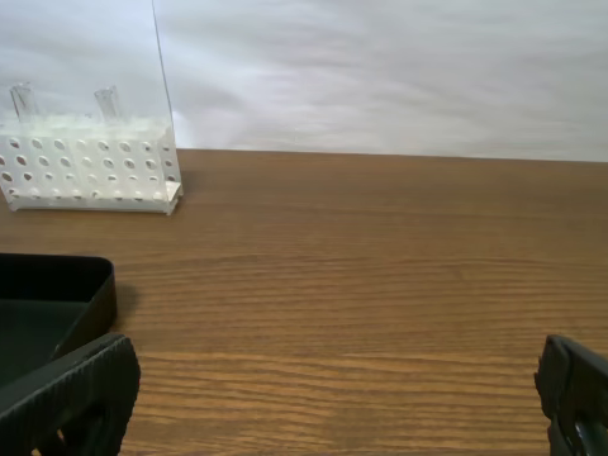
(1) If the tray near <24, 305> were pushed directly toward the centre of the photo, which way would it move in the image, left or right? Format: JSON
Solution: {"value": "right"}
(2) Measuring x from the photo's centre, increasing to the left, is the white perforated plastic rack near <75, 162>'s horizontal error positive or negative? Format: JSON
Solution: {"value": "positive"}
